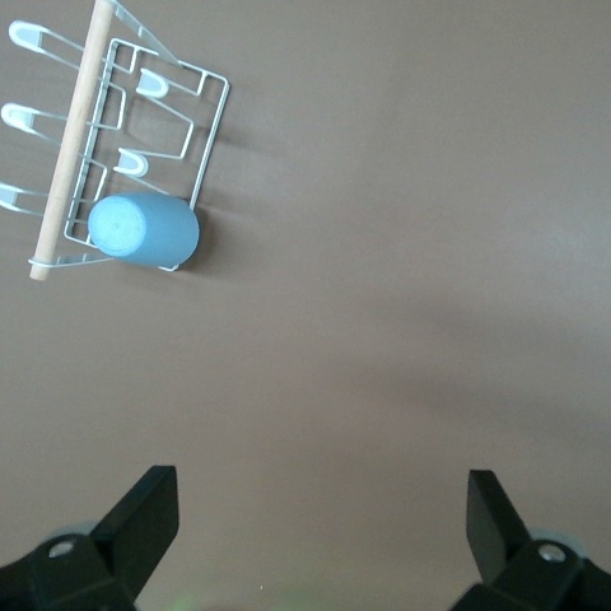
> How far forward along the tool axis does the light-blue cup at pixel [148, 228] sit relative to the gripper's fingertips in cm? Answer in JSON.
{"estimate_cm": 28.1}
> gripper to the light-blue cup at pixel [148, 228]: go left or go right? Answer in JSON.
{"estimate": "left"}
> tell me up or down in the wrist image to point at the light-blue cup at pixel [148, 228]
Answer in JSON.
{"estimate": "up"}
